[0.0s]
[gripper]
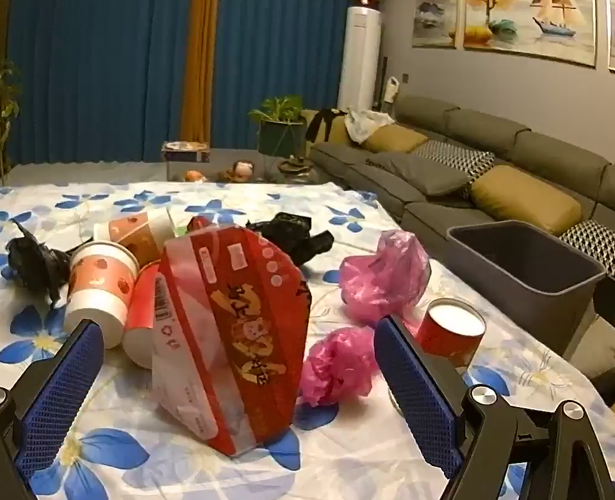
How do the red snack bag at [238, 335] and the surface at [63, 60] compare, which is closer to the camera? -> the red snack bag at [238, 335]
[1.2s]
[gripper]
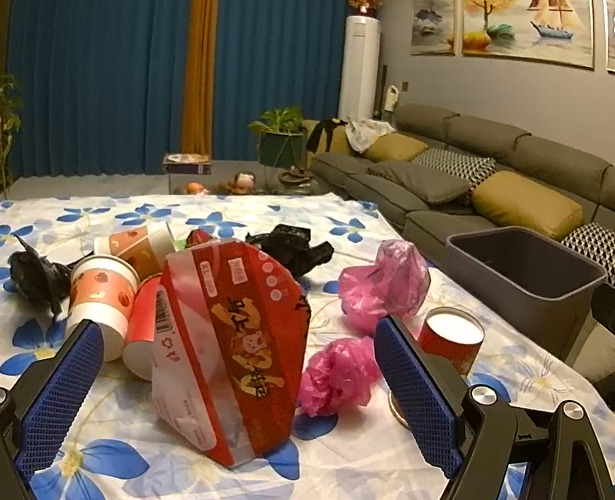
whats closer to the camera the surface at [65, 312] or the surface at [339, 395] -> the surface at [339, 395]
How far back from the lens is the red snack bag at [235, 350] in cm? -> 24cm
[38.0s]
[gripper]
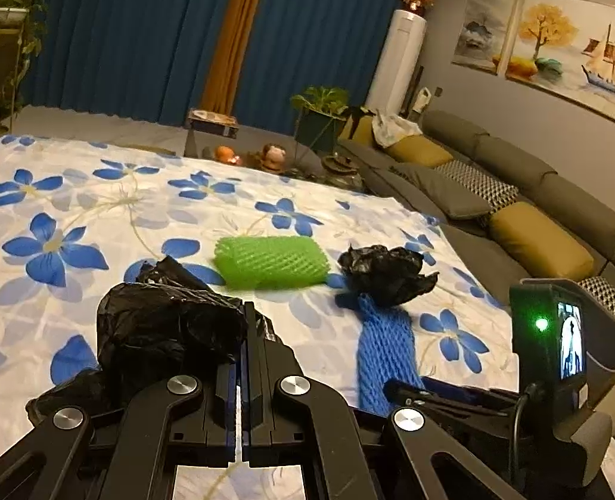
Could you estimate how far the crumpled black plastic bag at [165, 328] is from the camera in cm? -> 9cm
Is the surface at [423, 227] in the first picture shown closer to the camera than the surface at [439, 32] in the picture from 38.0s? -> yes
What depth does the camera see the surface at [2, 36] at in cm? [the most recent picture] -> 123cm
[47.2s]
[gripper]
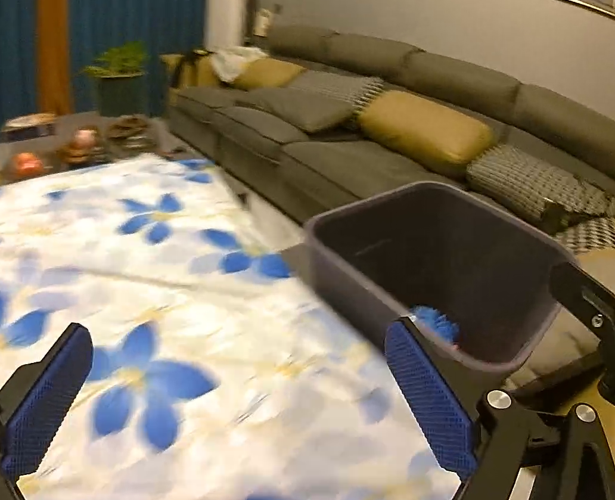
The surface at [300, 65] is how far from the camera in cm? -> 235cm
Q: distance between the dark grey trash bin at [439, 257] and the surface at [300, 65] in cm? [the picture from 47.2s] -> 231cm
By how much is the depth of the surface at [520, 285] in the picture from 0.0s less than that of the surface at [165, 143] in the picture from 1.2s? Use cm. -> 265cm
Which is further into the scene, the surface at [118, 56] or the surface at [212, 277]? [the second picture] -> the surface at [118, 56]
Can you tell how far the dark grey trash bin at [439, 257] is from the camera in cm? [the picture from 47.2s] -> 46cm
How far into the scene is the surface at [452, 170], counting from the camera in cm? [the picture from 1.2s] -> 211cm
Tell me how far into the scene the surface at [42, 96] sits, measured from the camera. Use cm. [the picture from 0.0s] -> 238cm
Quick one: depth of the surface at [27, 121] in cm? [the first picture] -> 240cm
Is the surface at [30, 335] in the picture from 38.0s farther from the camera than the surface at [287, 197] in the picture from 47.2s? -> no
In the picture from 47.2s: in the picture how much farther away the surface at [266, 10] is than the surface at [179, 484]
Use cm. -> 257cm
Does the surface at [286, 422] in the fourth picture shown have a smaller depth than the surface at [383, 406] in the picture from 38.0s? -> yes
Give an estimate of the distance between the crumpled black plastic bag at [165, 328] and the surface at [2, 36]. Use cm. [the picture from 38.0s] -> 234cm
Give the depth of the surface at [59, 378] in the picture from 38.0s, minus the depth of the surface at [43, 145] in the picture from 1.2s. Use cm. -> -238cm
